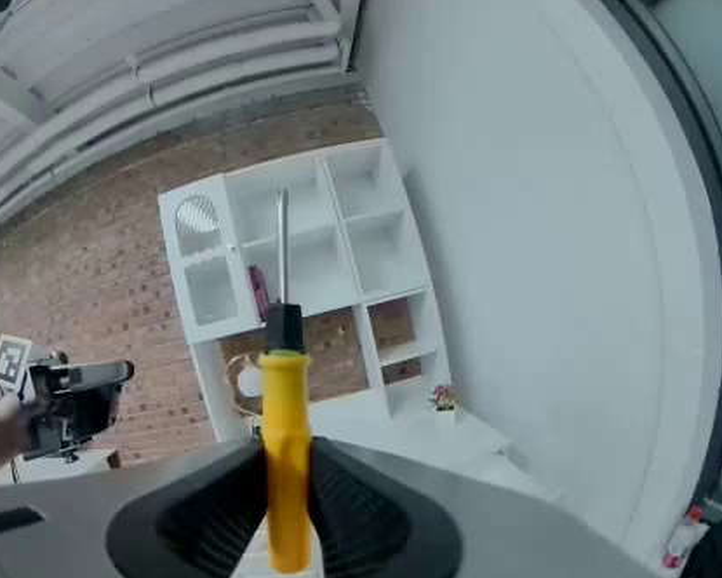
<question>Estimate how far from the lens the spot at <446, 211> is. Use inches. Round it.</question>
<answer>Maybe 47 inches.</answer>
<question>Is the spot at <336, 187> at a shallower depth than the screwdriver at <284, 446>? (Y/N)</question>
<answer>N.</answer>
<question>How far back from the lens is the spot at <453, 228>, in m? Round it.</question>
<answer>Somewhere near 1.16 meters.</answer>
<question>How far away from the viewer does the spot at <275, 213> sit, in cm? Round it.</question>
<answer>Depth: 125 centimeters.</answer>
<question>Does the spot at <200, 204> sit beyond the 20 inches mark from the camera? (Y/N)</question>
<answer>Y.</answer>
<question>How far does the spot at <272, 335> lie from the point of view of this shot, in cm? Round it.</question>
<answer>It's 10 centimeters away.</answer>
